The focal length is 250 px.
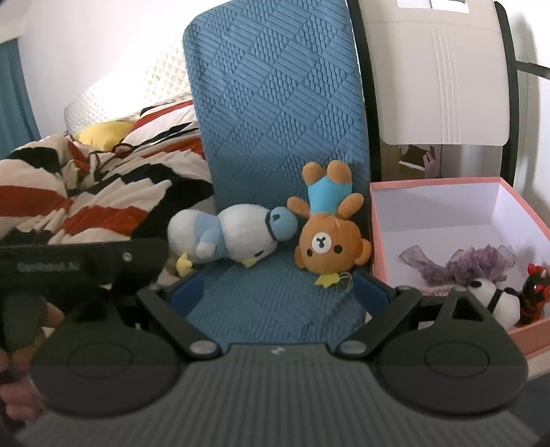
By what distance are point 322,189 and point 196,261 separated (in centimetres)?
27.2

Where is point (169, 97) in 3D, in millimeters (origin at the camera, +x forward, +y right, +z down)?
(1205, -596, -618)

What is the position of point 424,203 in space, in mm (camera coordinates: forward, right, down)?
(457, 293, -15)

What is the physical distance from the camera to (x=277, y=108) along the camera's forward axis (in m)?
0.463

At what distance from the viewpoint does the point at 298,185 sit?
53.9 cm

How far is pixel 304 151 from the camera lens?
1.599 feet

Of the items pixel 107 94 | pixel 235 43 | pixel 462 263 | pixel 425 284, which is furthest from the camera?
pixel 107 94

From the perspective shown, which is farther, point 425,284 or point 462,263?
point 425,284

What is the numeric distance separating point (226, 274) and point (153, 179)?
11.29 inches

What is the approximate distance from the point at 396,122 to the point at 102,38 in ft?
6.322

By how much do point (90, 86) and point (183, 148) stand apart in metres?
1.383

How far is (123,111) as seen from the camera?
1305mm

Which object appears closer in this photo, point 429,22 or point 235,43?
point 429,22

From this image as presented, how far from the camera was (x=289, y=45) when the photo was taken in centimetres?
39.5

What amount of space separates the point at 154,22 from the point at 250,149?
1.313 m

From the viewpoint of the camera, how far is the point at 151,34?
3.637 ft

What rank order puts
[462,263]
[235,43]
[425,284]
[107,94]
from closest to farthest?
[462,263] < [425,284] < [235,43] < [107,94]

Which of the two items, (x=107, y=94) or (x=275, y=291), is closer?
(x=275, y=291)

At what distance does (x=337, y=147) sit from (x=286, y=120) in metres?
0.110

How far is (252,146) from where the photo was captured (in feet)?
1.715

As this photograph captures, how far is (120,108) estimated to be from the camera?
1.293m

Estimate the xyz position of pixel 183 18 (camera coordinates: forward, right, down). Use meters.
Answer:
(1.043, -0.527, -1.064)

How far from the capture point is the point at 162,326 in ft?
0.211
